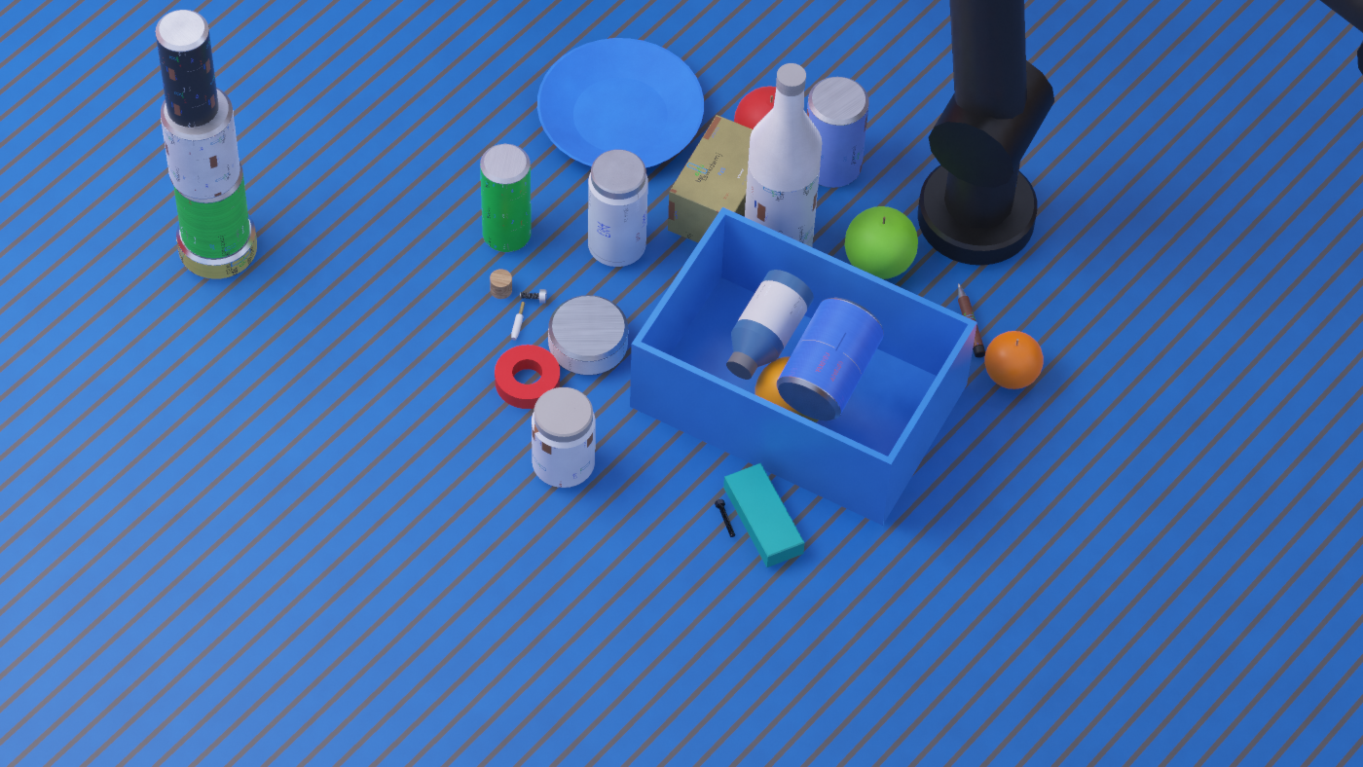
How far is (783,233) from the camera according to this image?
3971 mm

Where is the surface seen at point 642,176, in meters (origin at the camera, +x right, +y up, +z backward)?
(-0.042, 0.219, -3.928)

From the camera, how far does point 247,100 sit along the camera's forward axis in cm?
414.4

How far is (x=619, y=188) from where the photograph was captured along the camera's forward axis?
154.30 inches

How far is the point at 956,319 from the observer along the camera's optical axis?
3863 mm

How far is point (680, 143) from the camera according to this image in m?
4.10

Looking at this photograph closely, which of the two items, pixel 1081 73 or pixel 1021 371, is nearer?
pixel 1021 371

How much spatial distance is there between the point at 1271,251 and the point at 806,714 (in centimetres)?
78.0

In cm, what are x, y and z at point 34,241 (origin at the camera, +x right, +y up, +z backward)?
(-70.2, 15.4, -403.1)

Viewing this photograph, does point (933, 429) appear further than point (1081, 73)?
No

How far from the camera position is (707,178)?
4.01 m

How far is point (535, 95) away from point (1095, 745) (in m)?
0.99

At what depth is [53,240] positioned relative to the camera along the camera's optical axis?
4.03 metres

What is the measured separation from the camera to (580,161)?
407.9cm

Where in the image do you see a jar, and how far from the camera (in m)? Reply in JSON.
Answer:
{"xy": [617, 208], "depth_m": 3.936}

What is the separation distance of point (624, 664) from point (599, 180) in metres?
0.53

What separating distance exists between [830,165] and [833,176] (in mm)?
20
